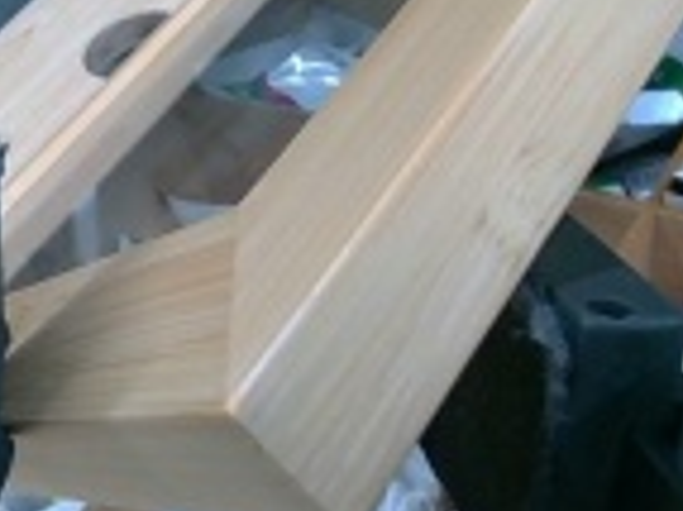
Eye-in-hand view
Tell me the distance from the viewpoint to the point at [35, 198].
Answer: 0.286 m.
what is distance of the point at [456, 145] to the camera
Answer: 0.082 m.
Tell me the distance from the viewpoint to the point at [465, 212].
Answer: 0.082 m.
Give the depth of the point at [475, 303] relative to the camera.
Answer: 0.083 m.
